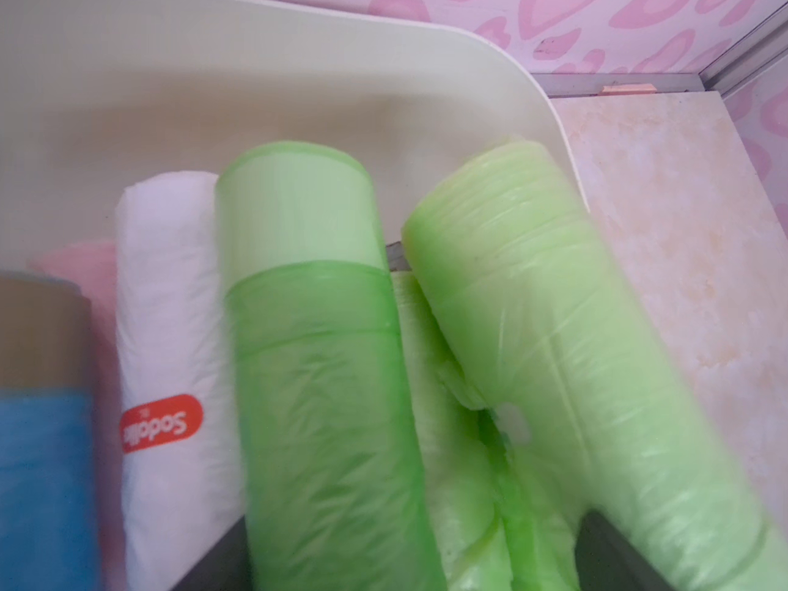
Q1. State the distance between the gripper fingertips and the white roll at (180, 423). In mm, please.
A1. Approximately 62 millimeters

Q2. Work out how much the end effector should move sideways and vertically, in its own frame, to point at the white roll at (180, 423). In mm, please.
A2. 57 millimeters left / 20 millimeters up

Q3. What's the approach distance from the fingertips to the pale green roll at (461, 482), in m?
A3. Approximately 0.019 meters

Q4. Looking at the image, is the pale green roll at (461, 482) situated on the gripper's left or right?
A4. Right

